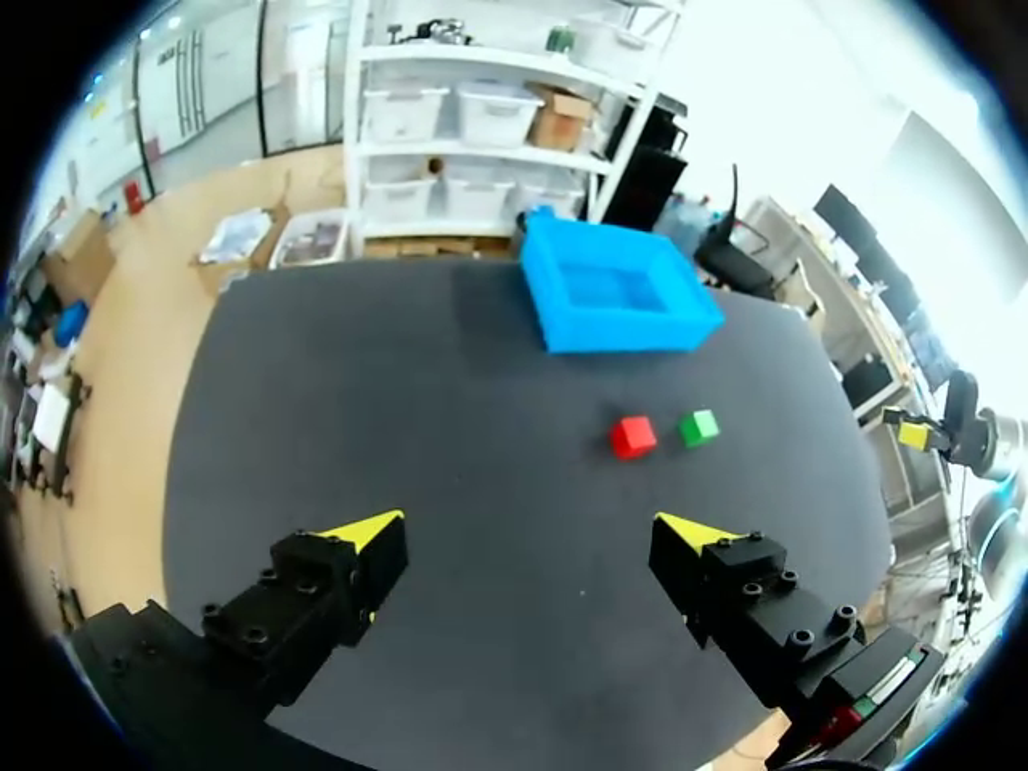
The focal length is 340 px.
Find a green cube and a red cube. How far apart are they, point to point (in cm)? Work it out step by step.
Green cube: pixel (697, 426), depth: about 33.4 cm
Red cube: pixel (633, 437), depth: about 30.4 cm
Offset in the image plane: about 8.5 cm
Depth offset = 33.4 - 30.4 = 3.0 cm
Straight-line distance = sqrt(offset in the image plane^2 + depth offset^2) = sqrt(8.5^2 + 3.0^2) = 9.0 cm
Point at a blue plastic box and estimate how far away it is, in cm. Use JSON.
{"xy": [612, 288], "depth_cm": 45.2}
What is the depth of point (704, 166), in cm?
164.8
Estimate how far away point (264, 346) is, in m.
0.275
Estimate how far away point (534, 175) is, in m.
1.406
